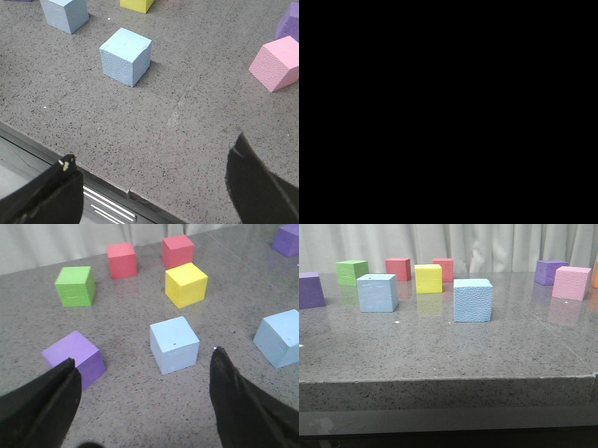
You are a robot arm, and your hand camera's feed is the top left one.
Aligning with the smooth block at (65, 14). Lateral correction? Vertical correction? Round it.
16 centimeters to the left, 8 centimeters up
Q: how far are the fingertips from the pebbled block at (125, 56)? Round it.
26 centimeters
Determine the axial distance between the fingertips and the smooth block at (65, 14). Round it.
35 centimeters
